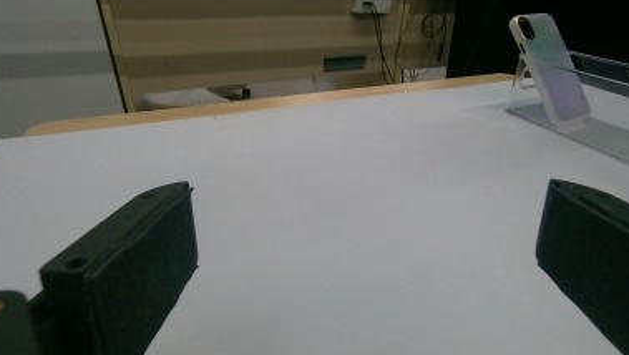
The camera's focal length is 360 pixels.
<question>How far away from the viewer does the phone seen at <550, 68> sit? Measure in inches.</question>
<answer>Approx. 16.2 inches.</answer>
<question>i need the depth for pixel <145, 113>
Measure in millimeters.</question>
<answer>Approx. 474 millimeters.</answer>
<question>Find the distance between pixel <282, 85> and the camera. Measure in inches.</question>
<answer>Approx. 61.3 inches.</answer>
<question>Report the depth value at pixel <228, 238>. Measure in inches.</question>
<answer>Approx. 9.5 inches.</answer>
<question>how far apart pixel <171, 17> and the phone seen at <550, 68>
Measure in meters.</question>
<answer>Approx. 1.210 meters.</answer>
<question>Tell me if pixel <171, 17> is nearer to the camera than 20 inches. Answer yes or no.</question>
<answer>No.</answer>
